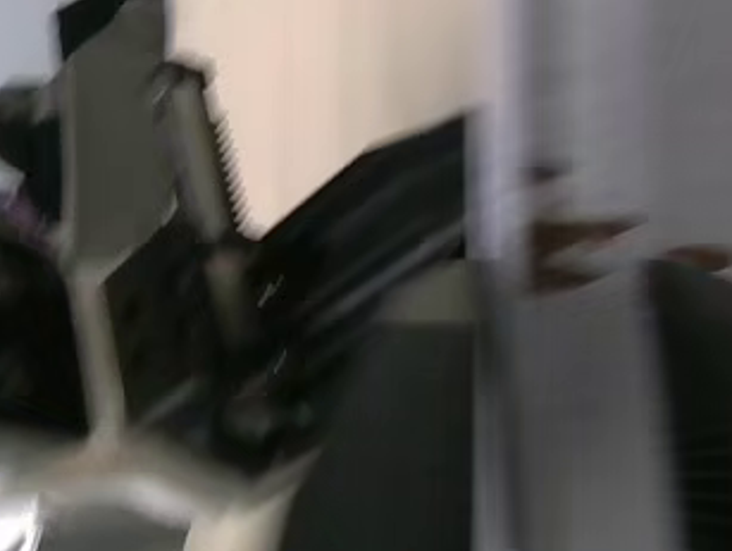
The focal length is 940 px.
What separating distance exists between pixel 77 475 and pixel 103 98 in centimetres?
6.7

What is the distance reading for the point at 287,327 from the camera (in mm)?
172

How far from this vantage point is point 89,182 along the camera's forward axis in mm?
165

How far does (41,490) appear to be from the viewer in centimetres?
16.3

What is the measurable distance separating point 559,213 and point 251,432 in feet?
0.322

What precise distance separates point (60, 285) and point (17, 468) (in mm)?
28

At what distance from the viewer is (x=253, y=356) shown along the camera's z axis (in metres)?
0.171

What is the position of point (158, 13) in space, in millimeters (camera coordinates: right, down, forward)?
(-41, -52, 190)

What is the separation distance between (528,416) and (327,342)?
0.265ft

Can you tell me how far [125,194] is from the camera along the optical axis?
0.548 feet

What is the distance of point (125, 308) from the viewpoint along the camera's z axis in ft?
0.523

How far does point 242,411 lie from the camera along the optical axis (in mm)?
174

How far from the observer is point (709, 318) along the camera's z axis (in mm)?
79

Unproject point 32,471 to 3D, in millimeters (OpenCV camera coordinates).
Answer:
(-51, 30, 155)

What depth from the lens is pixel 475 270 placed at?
8.8 centimetres

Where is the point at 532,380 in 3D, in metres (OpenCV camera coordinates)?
(0.017, 0.010, 0.093)
